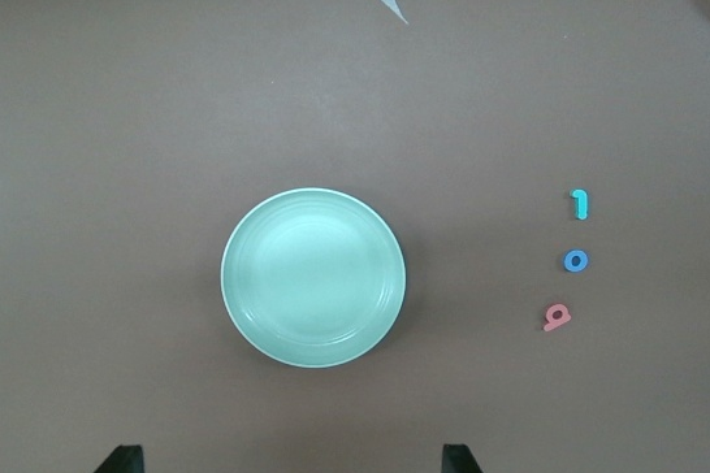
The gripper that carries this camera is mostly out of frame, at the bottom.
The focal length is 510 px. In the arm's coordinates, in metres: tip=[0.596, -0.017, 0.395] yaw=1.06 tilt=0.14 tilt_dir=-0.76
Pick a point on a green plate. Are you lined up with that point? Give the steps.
Green plate: at (315, 278)
Spot straight below the gripper: (329, 240)
Gap right in the image: about -0.017 m
Gap up in the image: about -0.042 m
Image right, in the arm's axes = (cos(yaw), sin(yaw)) = (cos(1.06), sin(1.06)) = (0.489, 0.872)
Image up, in the arm's axes = (-sin(yaw), cos(yaw)) = (-0.872, 0.489)
Move = gap right * image right + gap up * image up = -0.017 * (0.489, 0.872) + (-0.042) * (-0.872, 0.489) = (0.028, -0.035) m
Target = tip + move = (0.596, -0.017) + (0.028, -0.035) = (0.624, -0.052) m
Length of the move = sqrt(0.028^2 + (-0.035)^2) = 0.045 m
Lined up (within 0.02 m)? 0.045 >= 0.02, so no
